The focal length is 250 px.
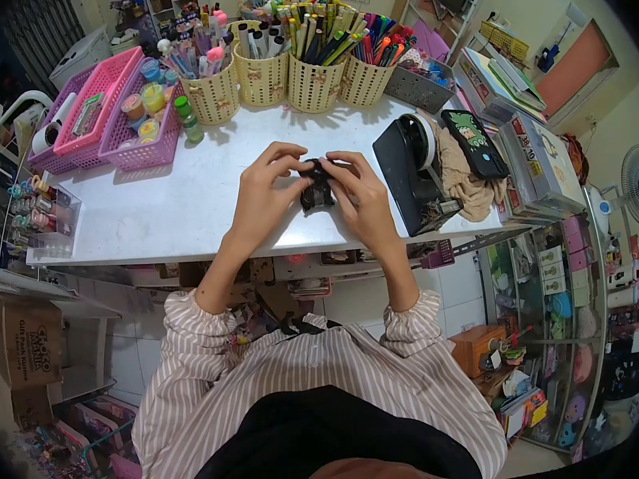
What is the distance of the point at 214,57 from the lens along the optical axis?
198 mm

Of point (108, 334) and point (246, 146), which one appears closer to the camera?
point (246, 146)

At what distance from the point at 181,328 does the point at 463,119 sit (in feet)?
1.892

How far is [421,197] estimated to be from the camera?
300mm

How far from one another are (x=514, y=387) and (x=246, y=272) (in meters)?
1.479

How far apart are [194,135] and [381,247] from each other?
317 millimetres

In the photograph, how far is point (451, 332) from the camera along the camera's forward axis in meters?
1.417

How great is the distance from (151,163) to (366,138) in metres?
0.342

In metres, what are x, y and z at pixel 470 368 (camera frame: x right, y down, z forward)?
(0.903, 0.768, 1.109)

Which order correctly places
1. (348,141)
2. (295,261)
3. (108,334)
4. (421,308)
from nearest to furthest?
(421,308) < (348,141) < (295,261) < (108,334)

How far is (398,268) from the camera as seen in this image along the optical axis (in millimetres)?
301

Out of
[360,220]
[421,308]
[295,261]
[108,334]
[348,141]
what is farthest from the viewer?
[108,334]

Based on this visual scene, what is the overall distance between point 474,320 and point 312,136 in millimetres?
1723

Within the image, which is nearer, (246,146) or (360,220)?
(360,220)

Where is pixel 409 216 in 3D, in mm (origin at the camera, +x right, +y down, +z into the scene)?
(126, -31, 326)

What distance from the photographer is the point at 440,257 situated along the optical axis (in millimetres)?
821

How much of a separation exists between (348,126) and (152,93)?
12.85 inches

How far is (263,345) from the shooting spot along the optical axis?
534 mm

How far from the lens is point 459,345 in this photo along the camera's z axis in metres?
1.246

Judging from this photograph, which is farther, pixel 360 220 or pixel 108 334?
pixel 108 334

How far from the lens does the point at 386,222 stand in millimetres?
278

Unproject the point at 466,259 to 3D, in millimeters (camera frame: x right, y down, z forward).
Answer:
(1058, 148, 1534)

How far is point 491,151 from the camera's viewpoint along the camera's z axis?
340 millimetres
